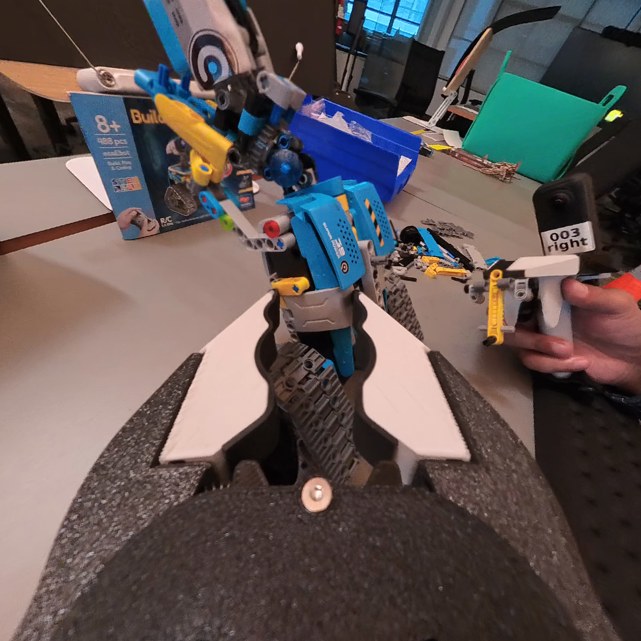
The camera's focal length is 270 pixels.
### Is it the case that the spot at (184, 155) is closer to the camera than the spot at (633, 26)? Write 1 for yes and 0 for no.
1

### What's the depth to the spot at (560, 334)? I need it in centimetres.
About 25.5 cm

### Is the spot at (454, 219) located more distant from the camera compared to the spot at (276, 6)? Write 1 for yes and 0 for no.
1

### how far is the spot at (285, 4) from the spot at (266, 113) in real life
I need it in centimetres.
About 36.6 cm

### Can you tell how far the spot at (285, 4) is from the camera? I need it in centimetres.
About 33.3 cm

### what depth is the spot at (266, 113) at
I need it in centimetres.
About 12.1 cm

